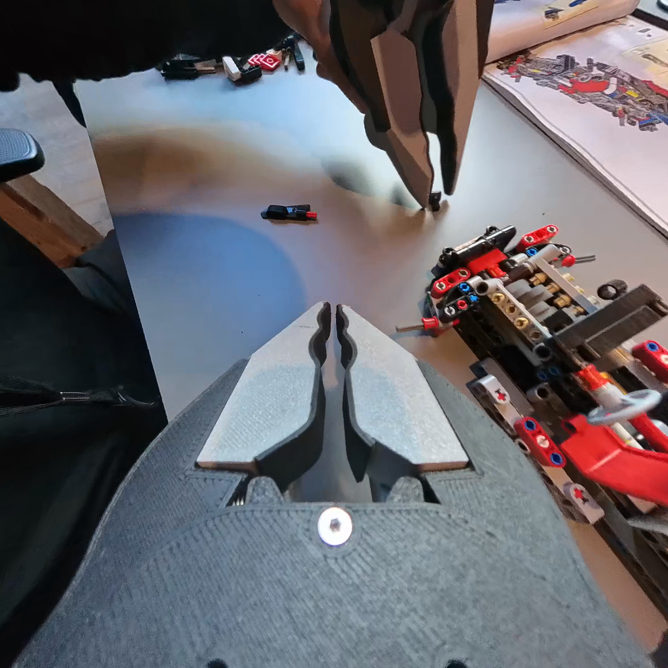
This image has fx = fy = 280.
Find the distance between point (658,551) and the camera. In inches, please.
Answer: 4.5in
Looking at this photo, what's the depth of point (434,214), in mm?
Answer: 213mm
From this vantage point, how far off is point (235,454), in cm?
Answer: 6.5cm
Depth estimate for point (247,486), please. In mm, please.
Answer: 60mm
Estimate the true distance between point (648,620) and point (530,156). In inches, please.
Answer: 11.5in
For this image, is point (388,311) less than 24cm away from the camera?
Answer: yes
